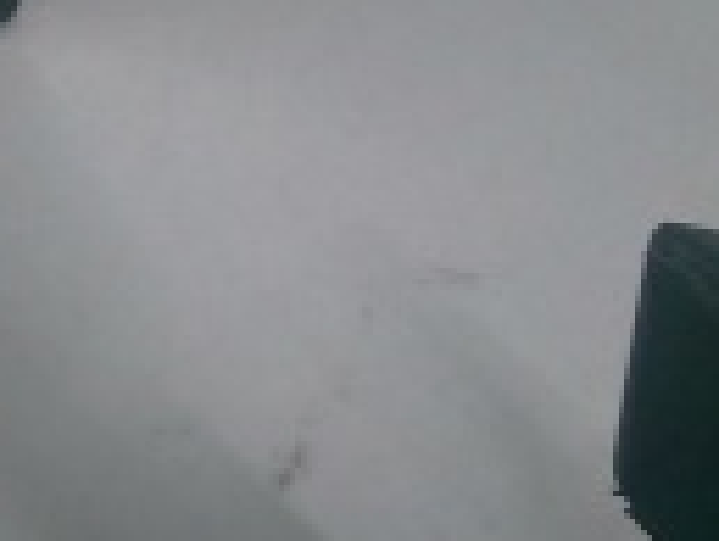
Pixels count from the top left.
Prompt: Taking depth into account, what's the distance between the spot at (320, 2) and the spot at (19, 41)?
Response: 0.043 m

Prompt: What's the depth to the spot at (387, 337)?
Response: 0.141 m

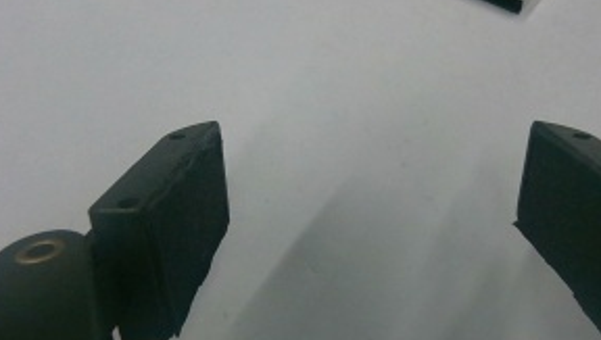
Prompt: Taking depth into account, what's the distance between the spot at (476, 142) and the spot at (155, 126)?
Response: 0.100 m

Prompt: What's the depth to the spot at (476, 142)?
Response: 0.127 m

